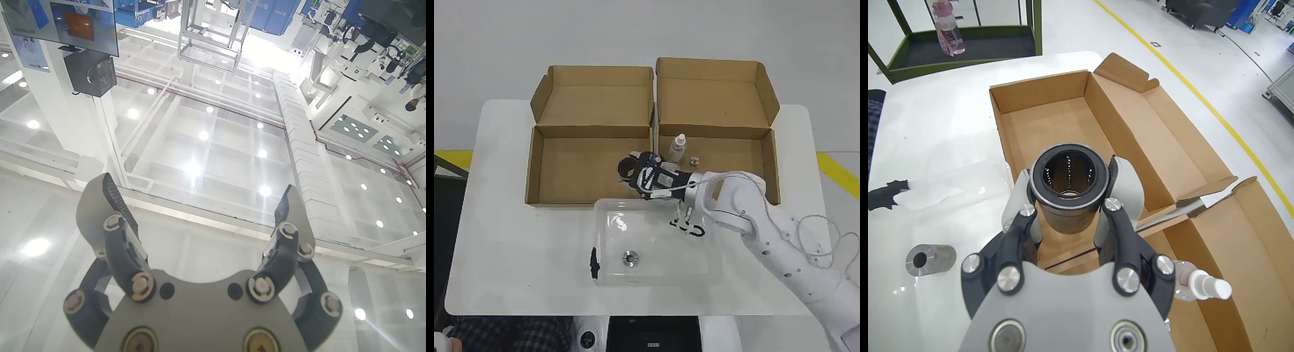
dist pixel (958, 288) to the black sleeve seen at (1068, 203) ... 24.7 cm.
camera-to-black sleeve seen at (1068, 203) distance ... 9.9 cm.
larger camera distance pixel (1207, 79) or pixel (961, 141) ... Pixel (1207, 79).
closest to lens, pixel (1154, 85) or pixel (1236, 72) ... Pixel (1154, 85).
